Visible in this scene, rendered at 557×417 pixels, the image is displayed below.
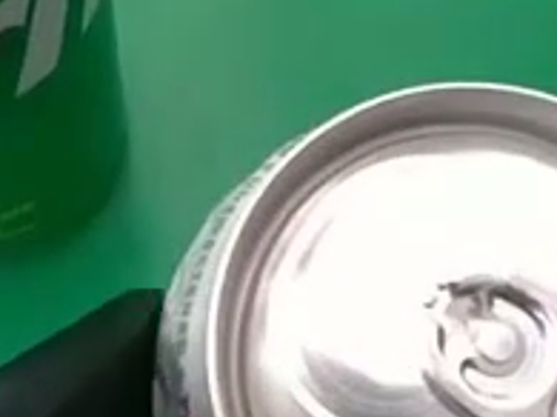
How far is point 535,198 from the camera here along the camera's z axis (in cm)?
9.3

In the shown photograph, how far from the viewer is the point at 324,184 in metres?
0.092

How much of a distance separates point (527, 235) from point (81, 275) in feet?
0.451

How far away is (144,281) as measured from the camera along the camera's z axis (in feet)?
0.691

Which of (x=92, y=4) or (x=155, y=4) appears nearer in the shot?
(x=92, y=4)

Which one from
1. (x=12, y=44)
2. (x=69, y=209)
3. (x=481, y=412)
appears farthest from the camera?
(x=69, y=209)

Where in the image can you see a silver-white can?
(484, 361)

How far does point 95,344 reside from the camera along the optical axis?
0.091 meters

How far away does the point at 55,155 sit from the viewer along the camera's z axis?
0.171m

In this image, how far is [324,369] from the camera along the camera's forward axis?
0.281 feet

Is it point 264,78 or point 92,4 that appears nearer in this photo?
point 92,4

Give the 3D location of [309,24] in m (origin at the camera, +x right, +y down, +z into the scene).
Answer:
(0.008, -0.047, 0.237)

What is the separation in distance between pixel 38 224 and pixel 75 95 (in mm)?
44

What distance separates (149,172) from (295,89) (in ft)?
0.136

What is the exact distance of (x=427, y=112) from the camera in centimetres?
9.5

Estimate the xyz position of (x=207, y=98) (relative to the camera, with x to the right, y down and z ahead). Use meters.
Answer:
(-0.017, -0.027, 0.227)

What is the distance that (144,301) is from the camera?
0.340 ft

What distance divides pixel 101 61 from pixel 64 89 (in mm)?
15
